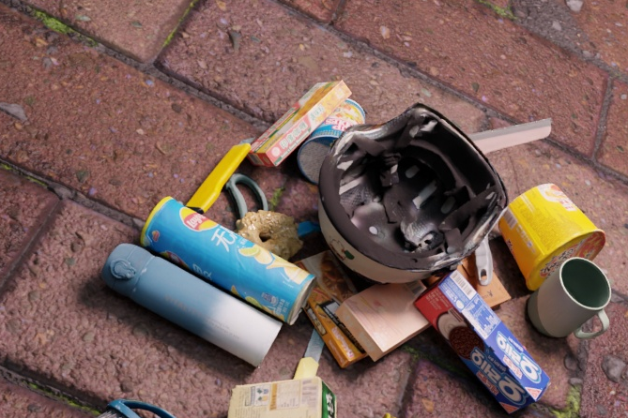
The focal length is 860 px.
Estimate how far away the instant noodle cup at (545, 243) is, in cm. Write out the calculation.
Edges: (521, 274), (603, 231)
Real span across the line of sight ≈ 13.8 cm
Span in the image = √((603 - 521)² + (274 - 231)²) = 93 px
Distance from the camera = focal length × real span / span in the image = 860 × 13.8 / 93 = 127.6 cm
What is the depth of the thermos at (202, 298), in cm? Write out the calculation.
Edges: (107, 257), (271, 346)
Real span across the line of sight ≈ 22.7 cm
Span in the image = √((271 - 107)² + (346 - 257)²) = 187 px
Distance from the camera = focal length × real span / span in the image = 860 × 22.7 / 187 = 104.4 cm
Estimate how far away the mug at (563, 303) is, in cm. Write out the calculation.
Edges: (528, 299), (610, 299)
Real span across the line of sight ≈ 11.8 cm
Span in the image = 610 - 528 = 82 px
Distance from the camera = focal length × real span / span in the image = 860 × 11.8 / 82 = 123.8 cm
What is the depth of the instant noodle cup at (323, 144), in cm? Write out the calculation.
Edges: (357, 102), (300, 174)
Real span across the line of sight ≈ 13.2 cm
Span in the image = √((357 - 300)² + (174 - 102)²) = 92 px
Distance from the camera = focal length × real span / span in the image = 860 × 13.2 / 92 = 123.4 cm
